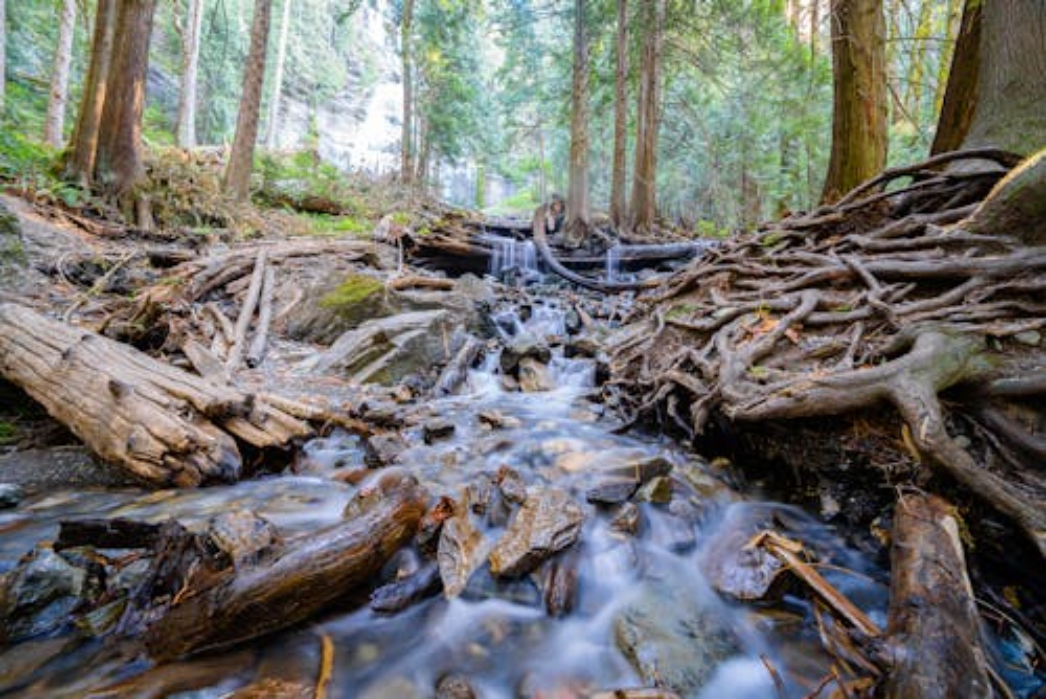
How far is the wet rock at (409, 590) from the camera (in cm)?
234.2
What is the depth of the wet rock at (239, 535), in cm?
224.6
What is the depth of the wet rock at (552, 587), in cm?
248.8
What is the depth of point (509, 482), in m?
3.113
